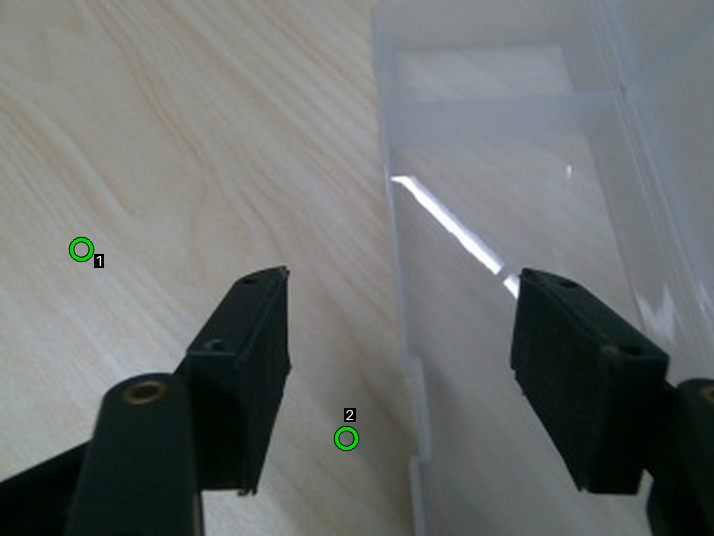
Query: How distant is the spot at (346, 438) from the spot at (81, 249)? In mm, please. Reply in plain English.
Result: Looks like 101 millimetres.
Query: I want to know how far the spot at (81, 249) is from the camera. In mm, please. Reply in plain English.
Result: Its depth is about 151 millimetres.
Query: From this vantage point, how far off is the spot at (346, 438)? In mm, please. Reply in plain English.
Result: 128 millimetres from the camera.
